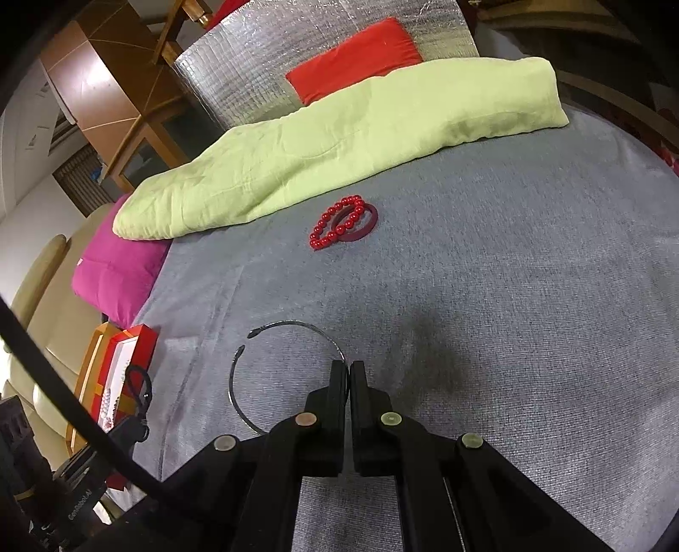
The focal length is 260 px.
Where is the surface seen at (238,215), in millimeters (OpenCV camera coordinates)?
(-169, -135, 380)

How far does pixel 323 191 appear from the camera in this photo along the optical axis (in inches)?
12.86

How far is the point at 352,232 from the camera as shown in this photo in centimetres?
23.1

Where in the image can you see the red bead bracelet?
(338, 221)

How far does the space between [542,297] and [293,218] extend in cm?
28.9

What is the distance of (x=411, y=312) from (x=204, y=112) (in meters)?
1.08

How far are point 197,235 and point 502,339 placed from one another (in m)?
0.55

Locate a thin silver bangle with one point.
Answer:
(271, 339)

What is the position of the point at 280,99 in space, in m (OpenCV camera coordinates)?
(-0.223, -0.700, 0.701)

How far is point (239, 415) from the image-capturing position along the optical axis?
6.87 inches

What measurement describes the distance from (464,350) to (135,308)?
0.61m

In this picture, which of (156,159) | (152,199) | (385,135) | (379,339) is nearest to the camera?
(379,339)

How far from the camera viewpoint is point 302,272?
0.24 m

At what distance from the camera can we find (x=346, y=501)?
0.357ft

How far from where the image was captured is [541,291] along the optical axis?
12.7cm

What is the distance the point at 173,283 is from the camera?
1.349ft

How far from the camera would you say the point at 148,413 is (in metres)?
0.23

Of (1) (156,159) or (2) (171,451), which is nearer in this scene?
(2) (171,451)

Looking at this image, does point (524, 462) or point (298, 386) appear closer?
point (524, 462)
